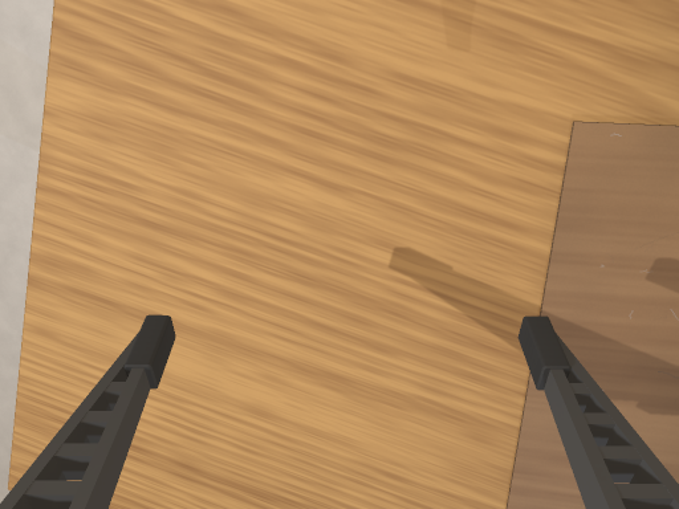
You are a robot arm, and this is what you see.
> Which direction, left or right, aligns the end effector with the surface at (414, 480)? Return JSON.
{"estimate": "right"}
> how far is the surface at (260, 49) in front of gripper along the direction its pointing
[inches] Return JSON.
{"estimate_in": 4}
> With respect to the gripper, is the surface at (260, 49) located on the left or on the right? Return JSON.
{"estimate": "left"}
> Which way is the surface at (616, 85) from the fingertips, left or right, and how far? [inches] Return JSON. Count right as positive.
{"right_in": 4}
